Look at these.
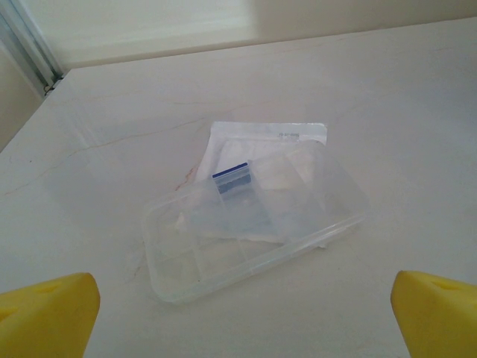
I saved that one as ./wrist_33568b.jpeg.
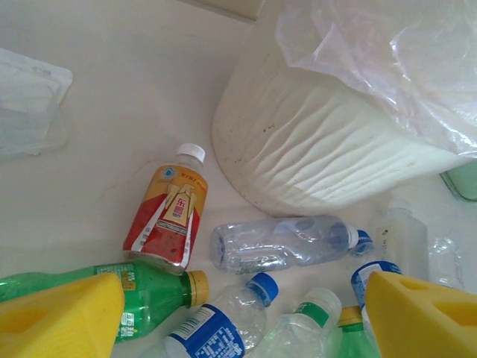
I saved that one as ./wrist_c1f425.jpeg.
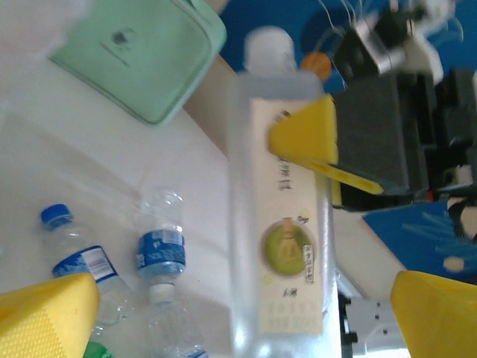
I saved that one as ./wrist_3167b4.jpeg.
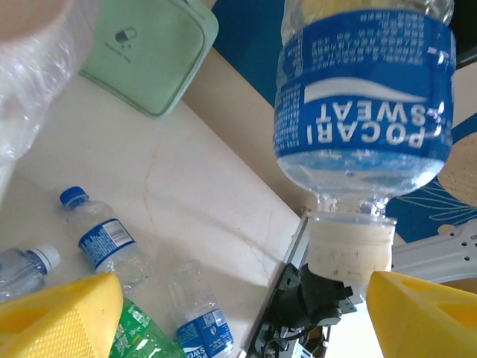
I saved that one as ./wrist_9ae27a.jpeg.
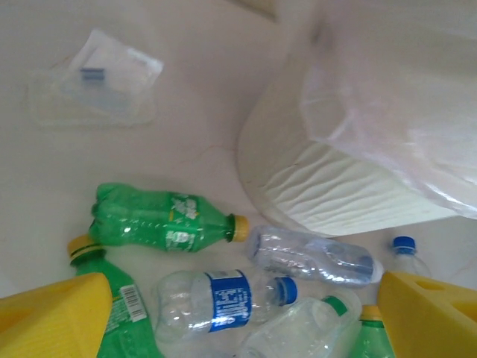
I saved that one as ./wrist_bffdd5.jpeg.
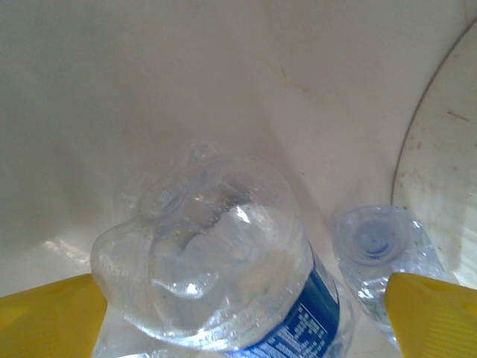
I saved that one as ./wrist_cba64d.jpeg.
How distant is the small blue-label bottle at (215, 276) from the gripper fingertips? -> ~1.0 cm
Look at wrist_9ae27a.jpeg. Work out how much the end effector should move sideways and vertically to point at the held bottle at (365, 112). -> 4.2 cm to the right, 4.9 cm up
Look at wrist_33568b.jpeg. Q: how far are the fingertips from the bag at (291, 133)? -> ~16.4 cm
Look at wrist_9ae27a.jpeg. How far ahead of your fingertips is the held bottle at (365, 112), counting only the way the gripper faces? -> ~3.1 cm
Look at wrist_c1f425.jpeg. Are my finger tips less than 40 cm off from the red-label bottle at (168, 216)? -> Yes
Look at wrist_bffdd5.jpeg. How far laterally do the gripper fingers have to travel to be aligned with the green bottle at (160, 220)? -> 7.7 cm to the left
